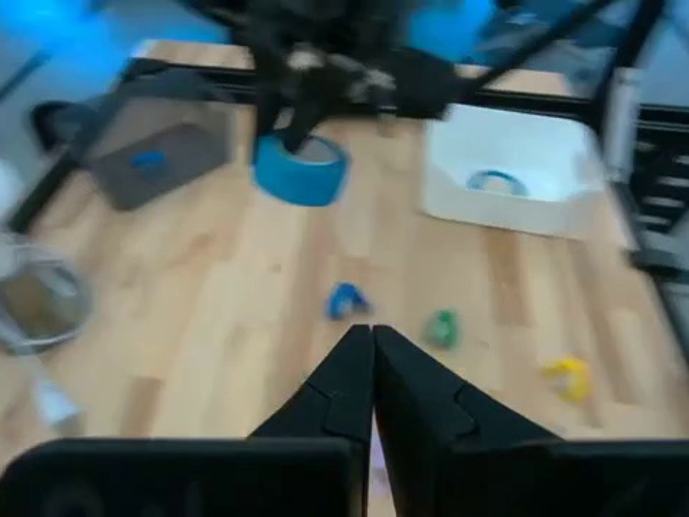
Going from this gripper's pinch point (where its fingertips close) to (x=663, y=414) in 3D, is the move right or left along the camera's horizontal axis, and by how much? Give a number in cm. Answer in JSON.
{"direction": "right", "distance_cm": 28.8}

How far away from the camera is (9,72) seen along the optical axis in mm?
2333

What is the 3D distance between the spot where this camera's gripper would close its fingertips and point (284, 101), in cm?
22.1

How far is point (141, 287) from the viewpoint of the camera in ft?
1.614

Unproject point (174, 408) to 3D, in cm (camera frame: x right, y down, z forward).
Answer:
(-15.2, 13.4, 40.9)

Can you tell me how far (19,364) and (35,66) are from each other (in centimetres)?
260.1

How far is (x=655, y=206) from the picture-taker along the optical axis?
80.2 cm

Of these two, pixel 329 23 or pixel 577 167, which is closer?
pixel 329 23

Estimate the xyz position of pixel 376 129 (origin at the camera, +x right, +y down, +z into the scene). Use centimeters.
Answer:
(4.8, -19.3, 70.3)

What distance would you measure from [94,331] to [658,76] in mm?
3009

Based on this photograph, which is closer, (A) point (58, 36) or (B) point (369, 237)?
(B) point (369, 237)

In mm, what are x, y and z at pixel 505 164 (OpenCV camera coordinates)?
(216, -126, 628)

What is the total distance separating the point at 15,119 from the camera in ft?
6.789

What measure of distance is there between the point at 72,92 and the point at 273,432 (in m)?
2.677

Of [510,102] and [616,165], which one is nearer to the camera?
[616,165]

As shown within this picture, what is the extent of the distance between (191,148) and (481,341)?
415 millimetres

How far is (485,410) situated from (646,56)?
0.742 metres

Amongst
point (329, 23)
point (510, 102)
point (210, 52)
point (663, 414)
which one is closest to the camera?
point (329, 23)

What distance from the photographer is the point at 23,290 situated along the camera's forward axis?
417 mm

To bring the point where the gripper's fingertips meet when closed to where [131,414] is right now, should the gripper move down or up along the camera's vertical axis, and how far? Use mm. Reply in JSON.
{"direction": "down", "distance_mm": 118}

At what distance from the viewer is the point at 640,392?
44.5cm

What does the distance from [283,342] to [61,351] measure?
21.5 centimetres

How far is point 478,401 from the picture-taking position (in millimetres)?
69

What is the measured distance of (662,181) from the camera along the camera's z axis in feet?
2.516

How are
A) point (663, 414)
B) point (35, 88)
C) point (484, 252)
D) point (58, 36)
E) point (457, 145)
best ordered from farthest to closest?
point (58, 36) → point (35, 88) → point (457, 145) → point (484, 252) → point (663, 414)

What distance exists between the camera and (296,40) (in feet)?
0.894

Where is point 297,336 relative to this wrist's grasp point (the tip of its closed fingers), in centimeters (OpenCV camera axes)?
(-5.4, 5.8, 35.5)
